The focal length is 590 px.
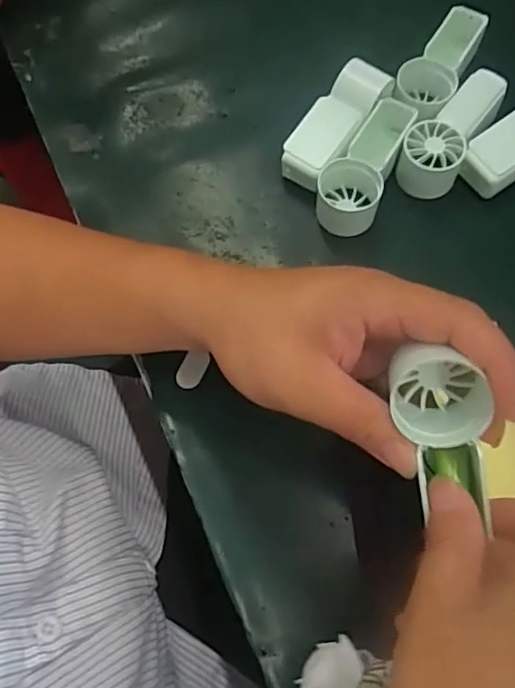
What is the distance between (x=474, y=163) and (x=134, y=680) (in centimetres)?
35.7

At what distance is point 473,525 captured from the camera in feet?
0.76

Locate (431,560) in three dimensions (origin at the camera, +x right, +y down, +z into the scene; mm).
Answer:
(68, 84, 229)

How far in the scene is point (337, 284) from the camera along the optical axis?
249 mm

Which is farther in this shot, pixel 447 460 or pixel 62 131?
pixel 62 131

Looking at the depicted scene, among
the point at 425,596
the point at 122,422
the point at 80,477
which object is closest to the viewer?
the point at 425,596

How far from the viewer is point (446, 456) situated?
263 mm

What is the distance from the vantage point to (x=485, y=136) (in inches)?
14.84

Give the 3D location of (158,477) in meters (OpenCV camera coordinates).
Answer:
(-0.079, 0.106, 0.477)

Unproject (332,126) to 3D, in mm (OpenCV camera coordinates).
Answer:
(49, -142, 379)

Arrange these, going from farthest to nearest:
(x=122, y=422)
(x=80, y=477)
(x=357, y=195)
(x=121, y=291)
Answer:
1. (x=122, y=422)
2. (x=357, y=195)
3. (x=80, y=477)
4. (x=121, y=291)

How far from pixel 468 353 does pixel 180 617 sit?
326 mm

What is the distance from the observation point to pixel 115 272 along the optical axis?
29.6cm

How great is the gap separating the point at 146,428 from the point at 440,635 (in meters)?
0.33

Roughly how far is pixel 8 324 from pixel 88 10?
1.014ft

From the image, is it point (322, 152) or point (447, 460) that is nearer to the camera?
point (447, 460)

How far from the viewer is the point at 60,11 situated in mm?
475

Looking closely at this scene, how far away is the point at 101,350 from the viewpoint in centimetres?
32.2

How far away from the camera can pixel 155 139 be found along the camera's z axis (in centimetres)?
41.6

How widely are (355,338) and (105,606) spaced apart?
0.628 ft

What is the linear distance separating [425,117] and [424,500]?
0.25m

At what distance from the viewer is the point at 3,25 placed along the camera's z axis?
18.00 inches

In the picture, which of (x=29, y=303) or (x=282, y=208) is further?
(x=282, y=208)
